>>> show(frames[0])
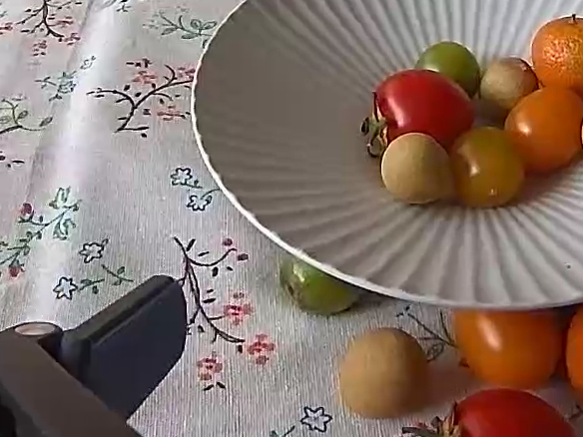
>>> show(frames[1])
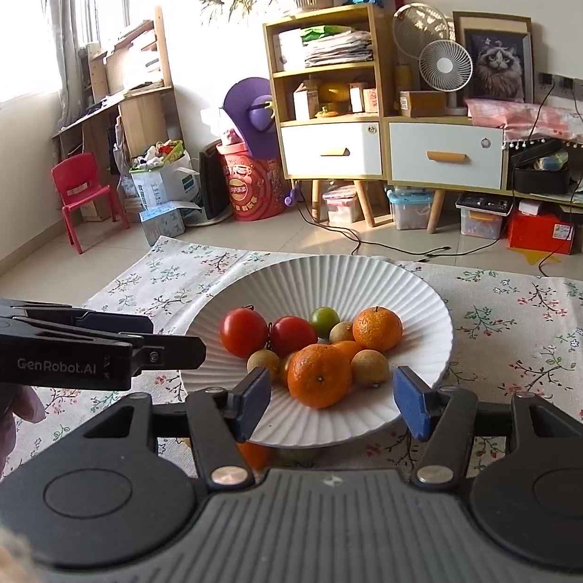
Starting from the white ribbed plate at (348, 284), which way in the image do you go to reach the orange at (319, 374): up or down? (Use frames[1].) down
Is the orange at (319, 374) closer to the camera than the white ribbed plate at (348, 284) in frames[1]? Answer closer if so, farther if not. closer
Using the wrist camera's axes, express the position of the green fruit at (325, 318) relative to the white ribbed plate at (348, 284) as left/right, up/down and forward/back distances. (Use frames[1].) 0.021 m to the left, 0.029 m down and 0.037 m back
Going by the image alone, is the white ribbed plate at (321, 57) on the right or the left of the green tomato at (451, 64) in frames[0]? left
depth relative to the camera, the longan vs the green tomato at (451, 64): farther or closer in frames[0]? closer
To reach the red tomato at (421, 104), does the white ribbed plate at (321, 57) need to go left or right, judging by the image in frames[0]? right
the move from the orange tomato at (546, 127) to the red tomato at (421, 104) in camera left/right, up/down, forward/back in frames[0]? 0.047 m to the left, 0.008 m up and 0.002 m back
